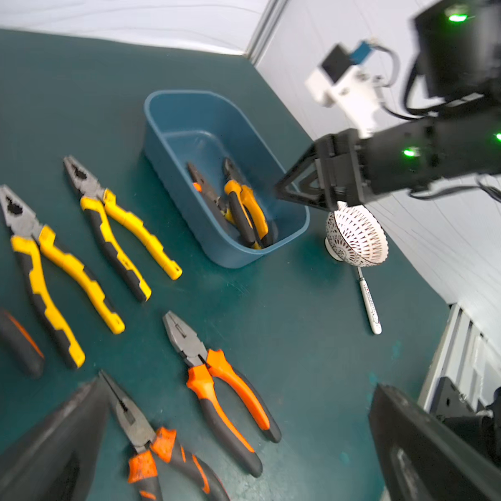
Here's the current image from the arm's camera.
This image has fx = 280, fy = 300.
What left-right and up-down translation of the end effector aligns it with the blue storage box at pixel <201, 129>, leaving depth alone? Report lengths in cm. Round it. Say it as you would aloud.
six centimetres left, four centimetres up
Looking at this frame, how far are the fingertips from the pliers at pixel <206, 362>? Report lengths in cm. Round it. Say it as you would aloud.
nineteen centimetres
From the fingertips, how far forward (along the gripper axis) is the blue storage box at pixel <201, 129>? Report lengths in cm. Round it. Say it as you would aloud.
forty-one centimetres
